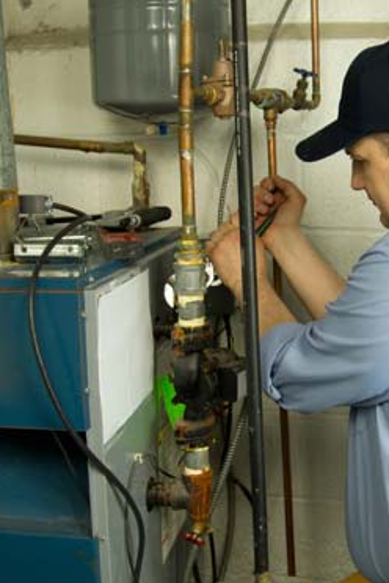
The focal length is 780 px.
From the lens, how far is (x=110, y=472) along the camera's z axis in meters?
1.25

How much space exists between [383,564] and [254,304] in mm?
436

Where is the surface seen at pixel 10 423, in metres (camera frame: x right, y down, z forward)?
(-0.28, 0.20, 1.25)

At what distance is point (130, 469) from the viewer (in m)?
1.36

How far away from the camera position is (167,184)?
1939 millimetres

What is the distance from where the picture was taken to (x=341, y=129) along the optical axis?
120 centimetres

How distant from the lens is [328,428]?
76.2 inches

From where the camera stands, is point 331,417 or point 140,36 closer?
point 140,36

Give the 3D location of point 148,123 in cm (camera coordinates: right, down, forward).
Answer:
(-11, -39, 183)

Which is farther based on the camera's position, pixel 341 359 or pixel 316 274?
pixel 316 274

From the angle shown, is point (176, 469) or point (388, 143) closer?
point (388, 143)

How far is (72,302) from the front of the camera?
3.84ft

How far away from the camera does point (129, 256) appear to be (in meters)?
1.39

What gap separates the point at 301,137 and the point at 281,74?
0.15 m

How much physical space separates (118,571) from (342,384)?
1.73 feet

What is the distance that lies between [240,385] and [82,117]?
2.98 ft

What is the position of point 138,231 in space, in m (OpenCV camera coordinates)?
(-0.11, -0.12, 1.58)

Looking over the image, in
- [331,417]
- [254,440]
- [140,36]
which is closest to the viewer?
[254,440]

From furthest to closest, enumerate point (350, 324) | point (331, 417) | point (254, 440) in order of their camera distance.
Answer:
point (331, 417) > point (254, 440) > point (350, 324)

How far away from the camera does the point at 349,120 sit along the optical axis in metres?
1.17

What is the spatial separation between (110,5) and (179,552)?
1.18 meters

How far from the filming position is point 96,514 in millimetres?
1240

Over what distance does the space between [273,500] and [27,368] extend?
1.00 meters
